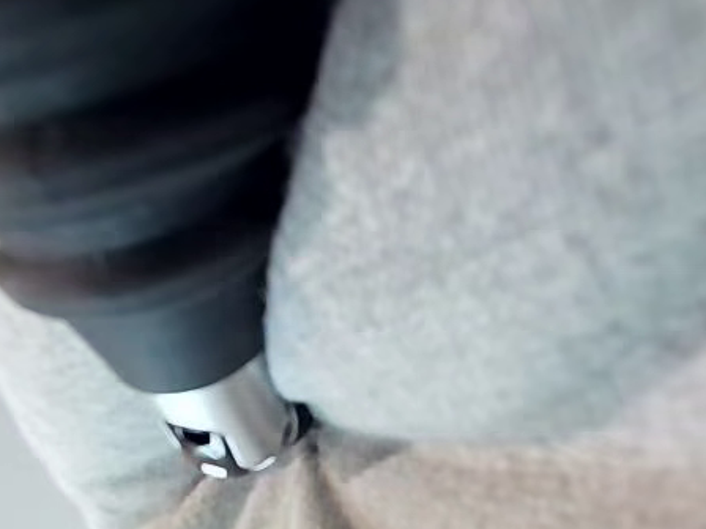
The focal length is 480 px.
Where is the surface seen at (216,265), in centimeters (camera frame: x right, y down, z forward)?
(-1.8, 0.0, 6.3)

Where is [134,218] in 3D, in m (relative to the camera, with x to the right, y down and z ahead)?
(-0.028, -0.006, 0.059)

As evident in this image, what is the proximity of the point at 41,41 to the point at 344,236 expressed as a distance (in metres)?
0.039

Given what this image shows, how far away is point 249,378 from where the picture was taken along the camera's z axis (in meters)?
0.076

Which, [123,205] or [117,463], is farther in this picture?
[117,463]

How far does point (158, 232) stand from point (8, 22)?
0.082 feet

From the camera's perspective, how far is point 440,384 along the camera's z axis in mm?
64

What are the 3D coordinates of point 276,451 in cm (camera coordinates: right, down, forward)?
(-1.3, 3.3, 7.9)

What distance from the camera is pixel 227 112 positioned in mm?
56

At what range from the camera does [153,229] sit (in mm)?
60

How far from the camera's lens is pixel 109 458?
8.8 cm

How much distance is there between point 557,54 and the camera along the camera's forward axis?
0.155 ft

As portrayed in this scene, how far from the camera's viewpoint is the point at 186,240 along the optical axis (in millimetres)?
60

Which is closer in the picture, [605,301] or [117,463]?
[605,301]

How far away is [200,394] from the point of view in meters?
0.074

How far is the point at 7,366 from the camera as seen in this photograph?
0.262 ft

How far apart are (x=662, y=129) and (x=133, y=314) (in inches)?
2.48

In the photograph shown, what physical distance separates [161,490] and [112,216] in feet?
0.209
